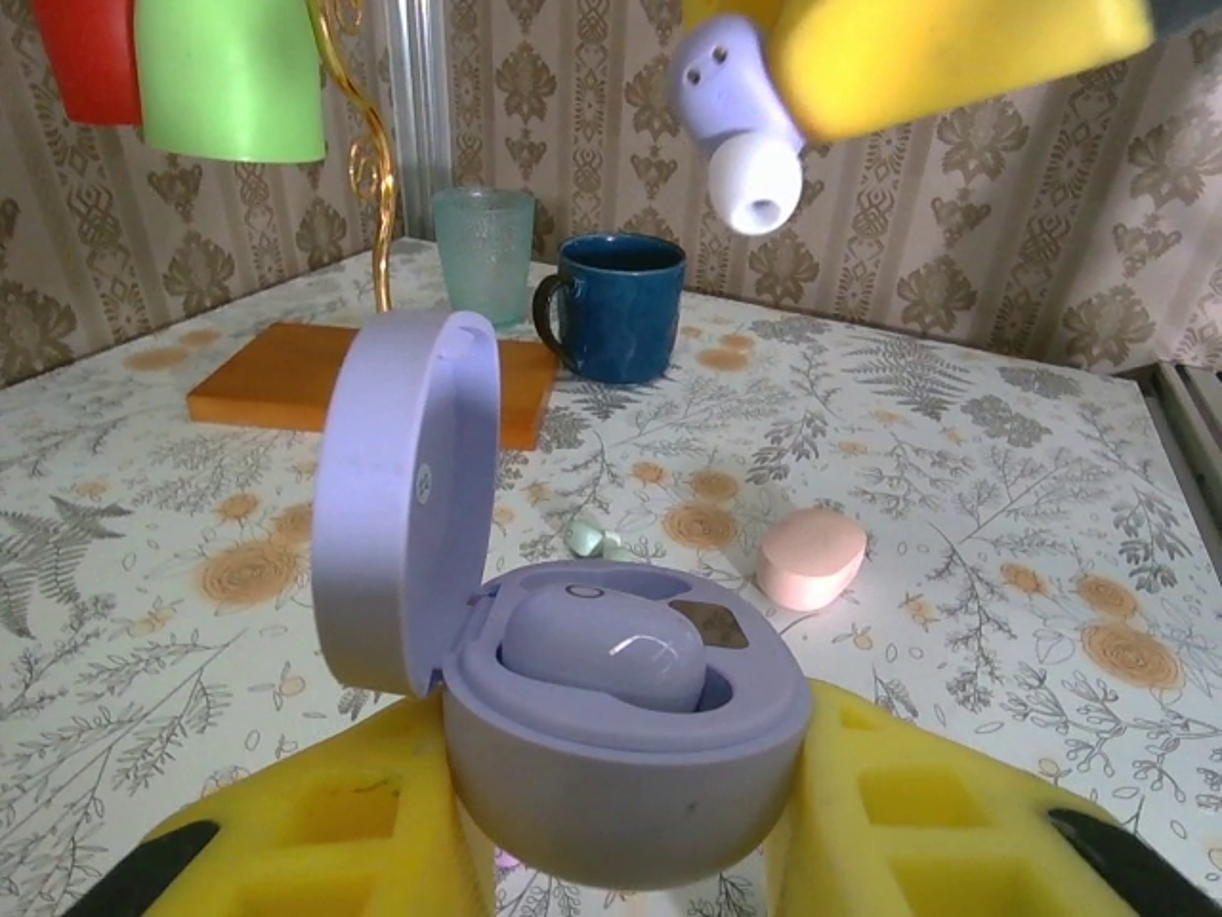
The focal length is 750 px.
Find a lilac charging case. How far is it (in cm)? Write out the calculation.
Position in the image: (604, 791)
Edges: (328, 409), (744, 854)
Apparent size = √((744 − 328)² + (854 − 409)²) = 609 px
Actual size ≈ 5.5 cm
Depth = focal length × actual size ÷ apparent size = 750 × 5.5 ÷ 609 = 6.8 cm
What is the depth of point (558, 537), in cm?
37.9
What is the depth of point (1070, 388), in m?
0.57
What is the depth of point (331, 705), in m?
0.28
